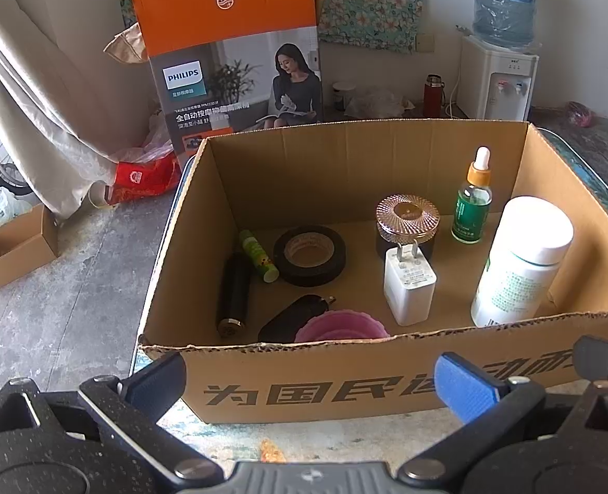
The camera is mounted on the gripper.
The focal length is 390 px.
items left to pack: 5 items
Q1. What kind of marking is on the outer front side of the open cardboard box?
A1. Large dark Chinese characters

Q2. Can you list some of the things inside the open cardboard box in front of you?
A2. The box holds a roll of black tape, a green tube, a jar, a white plug adapter, a pink dish, a dropper bottle and a white bottle.

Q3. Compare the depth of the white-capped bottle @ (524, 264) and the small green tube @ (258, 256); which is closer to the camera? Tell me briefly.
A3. The closer one is the white-capped bottle.

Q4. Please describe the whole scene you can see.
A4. An open cardboard box holding assorted small household items sits in front of my gripper. Behind it are a large Philips box and a water dispenser, with a pale curtain off to the left. The room has a grey floor and a few other things lying around.

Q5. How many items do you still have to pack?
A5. I still have 5 items left to pack.

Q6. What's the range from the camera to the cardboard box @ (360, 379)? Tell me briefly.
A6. Looks like 20.7 centimetres.

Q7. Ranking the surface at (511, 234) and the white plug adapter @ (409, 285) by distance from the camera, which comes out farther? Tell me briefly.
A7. The white plug adapter @ (409, 285).

